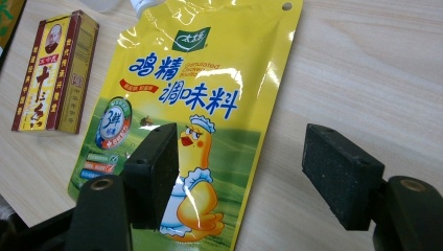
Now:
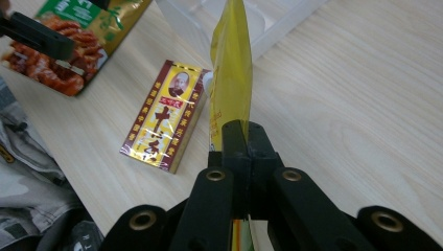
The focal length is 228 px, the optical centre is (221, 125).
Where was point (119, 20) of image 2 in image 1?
[9, 11]
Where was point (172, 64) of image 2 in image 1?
[46, 22]
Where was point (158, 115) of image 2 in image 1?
[39, 78]
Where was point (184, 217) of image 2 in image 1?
on the gripper
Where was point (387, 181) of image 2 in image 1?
[306, 37]
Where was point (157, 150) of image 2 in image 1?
[41, 112]
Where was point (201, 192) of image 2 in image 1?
on the gripper
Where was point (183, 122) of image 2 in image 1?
[61, 74]
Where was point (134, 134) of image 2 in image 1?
[21, 107]
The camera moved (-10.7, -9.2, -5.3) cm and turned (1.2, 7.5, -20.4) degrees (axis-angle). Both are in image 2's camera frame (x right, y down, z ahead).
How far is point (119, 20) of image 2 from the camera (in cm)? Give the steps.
Match in image 1: (9, 11)
Lens distortion: small
Corrected for the turn = (9, 11) rotated by (-1.2, -7.5, 20.4) degrees = (12, -77)
Shift in x = 12 - 119 = -107 px
Pixels from centre = 12 - 221 = -209 px
Depth = (focal length × move right - pixels from centre × move ahead) / shift = (228 × (-10.7) - (-209) × (-5.3)) / (-107) = (-2439.6 - 1107.7) / (-107) = -3547.3 / (-107) = 33.2 cm
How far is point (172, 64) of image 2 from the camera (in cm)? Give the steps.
Match in image 1: (46, 22)
Lens distortion: small
Corrected for the turn = (46, 22) rotated by (-1.2, -7.5, 20.4) degrees = (50, -48)
Shift in x = 50 - 172 = -122 px
Pixels from centre = 50 - 221 = -171 px
Depth = (focal length × move right - pixels from centre × move ahead) / shift = (228 × (-10.7) - (-171) × (-5.3)) / (-122) = (-2439.6 - 906.3) / (-122) = -3345.9 / (-122) = 27.4 cm
